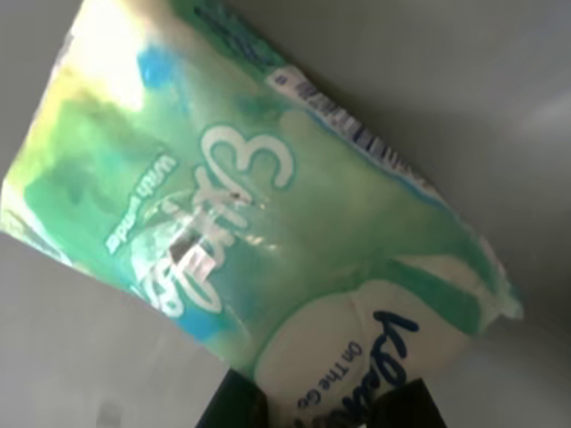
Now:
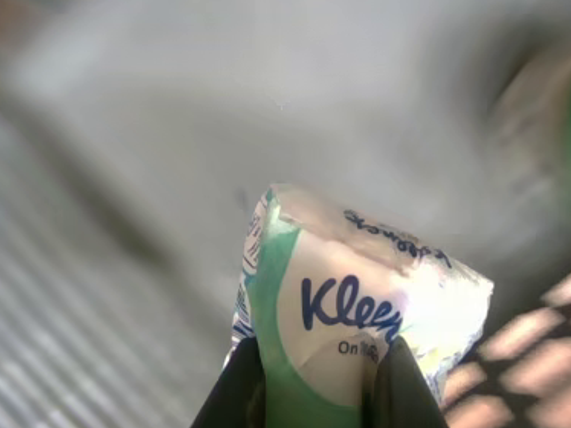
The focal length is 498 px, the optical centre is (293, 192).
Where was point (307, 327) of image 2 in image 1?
moved
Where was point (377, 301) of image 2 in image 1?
moved
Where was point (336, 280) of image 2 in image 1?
moved
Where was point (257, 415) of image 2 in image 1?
on the gripper
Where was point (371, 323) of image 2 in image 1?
moved
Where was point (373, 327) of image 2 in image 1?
moved
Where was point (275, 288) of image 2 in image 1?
moved
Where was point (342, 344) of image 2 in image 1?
moved
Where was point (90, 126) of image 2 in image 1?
out of view
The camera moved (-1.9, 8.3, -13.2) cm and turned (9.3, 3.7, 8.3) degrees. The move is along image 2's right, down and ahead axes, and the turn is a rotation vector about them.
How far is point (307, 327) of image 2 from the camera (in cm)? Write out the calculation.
In image 1: it moved, so can't triangulate
Estimated depth ≈ 7.3 cm
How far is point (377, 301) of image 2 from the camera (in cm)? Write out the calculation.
In image 1: it moved, so can't triangulate
Estimated depth ≈ 7.6 cm
